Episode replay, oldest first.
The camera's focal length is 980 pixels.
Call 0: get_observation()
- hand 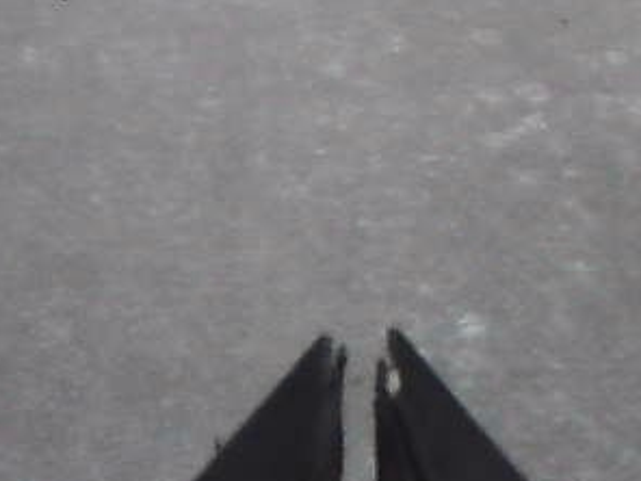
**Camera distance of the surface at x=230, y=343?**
11.3 inches.

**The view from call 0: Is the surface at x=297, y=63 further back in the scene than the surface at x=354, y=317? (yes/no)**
Yes.

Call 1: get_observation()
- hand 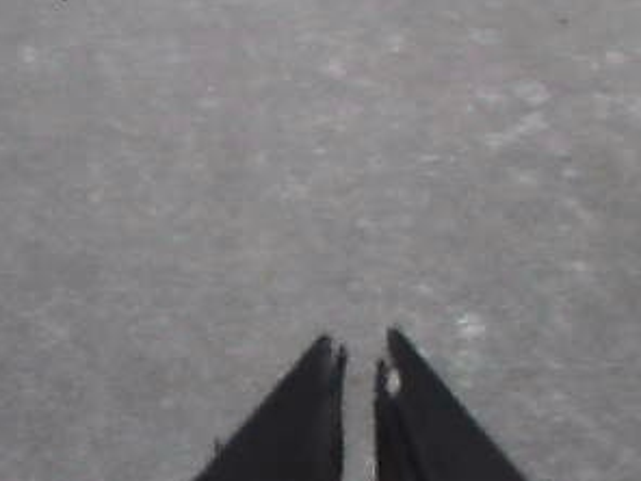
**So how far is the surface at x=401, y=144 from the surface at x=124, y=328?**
5.4 inches.

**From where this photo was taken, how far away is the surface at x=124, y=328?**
11.4 inches.

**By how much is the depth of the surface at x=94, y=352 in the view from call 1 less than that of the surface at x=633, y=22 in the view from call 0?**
7.8 inches.

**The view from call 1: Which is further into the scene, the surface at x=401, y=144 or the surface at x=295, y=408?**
The surface at x=401, y=144.

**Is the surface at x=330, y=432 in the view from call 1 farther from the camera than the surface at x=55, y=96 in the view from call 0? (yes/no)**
No.

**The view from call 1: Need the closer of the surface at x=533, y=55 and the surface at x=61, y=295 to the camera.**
The surface at x=61, y=295.

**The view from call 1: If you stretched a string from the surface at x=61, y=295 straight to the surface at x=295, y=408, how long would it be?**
8.1 inches.

